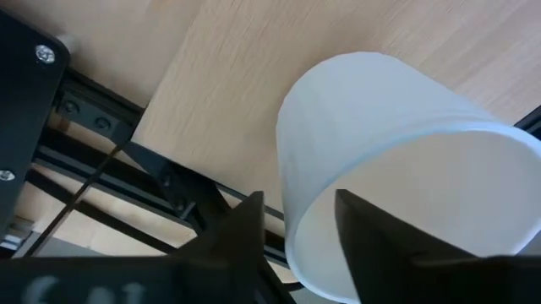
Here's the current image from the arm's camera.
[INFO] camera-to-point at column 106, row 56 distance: 18.8 cm.
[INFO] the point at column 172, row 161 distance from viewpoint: 19.9 cm.
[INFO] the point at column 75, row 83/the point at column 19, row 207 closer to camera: The point at column 75, row 83.
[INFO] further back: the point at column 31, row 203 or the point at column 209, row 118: The point at column 31, row 203.
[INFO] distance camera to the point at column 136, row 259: 3.6 cm.
